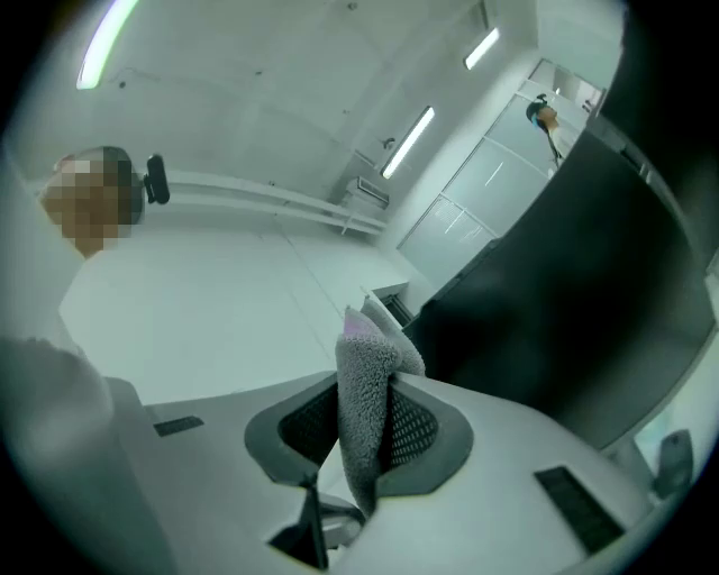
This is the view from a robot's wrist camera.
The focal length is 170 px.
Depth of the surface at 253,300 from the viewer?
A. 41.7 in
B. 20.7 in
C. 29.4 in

A

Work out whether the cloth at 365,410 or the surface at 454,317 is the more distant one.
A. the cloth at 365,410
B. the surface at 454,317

B

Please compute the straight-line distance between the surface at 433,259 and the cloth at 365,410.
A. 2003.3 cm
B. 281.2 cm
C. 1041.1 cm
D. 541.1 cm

B

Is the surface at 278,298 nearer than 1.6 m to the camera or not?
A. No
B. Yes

B

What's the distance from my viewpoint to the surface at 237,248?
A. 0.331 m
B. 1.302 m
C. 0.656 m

B

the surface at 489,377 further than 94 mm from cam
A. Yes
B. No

A

